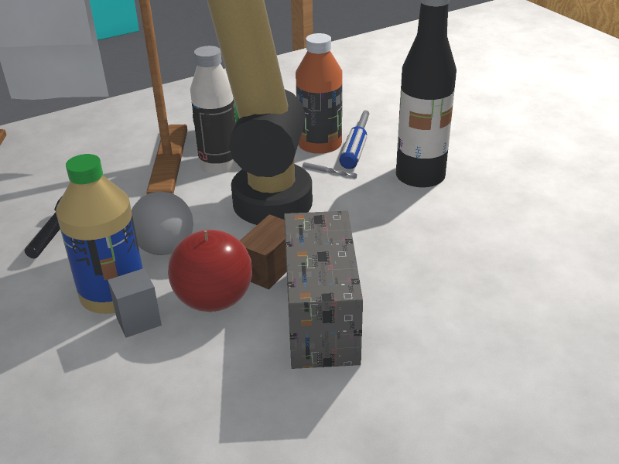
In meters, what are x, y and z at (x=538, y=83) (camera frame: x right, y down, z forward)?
(0.336, -0.218, 1.110)

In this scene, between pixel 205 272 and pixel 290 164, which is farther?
pixel 290 164

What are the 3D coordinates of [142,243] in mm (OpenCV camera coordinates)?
(-170, 12, 770)

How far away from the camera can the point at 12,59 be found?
2.871ft

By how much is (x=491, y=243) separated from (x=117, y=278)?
0.389 m

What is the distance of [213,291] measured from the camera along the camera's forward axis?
27.04 inches

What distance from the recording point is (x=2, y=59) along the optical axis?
2.873 ft

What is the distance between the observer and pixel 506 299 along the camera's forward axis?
736 millimetres

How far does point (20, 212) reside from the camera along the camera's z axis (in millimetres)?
870

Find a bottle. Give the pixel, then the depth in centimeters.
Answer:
[96, 232], 67.3 centimeters

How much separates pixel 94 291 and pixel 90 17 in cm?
32.9

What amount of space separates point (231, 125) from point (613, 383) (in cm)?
50.6

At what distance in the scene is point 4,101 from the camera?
271.0 centimetres

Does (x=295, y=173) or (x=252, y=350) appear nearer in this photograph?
(x=252, y=350)

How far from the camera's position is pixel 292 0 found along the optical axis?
213.1 cm

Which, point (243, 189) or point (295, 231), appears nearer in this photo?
point (295, 231)

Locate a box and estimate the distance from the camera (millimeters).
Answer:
[323,290], 633 millimeters

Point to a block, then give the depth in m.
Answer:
(267, 251), 0.734 m

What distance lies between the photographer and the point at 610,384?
0.647m

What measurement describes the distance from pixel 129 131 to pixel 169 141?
11.7 centimetres
